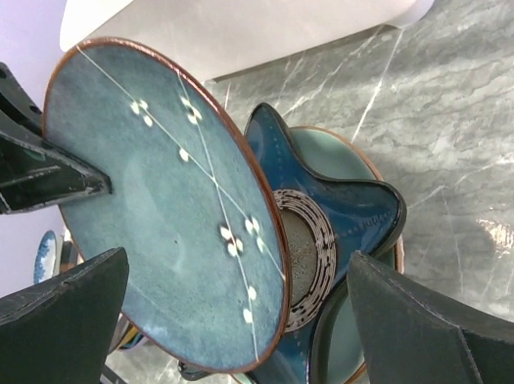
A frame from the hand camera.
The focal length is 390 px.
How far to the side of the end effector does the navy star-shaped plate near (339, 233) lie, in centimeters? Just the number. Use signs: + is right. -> 6.3
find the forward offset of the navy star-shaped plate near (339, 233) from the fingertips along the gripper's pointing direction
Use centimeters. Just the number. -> 6.8
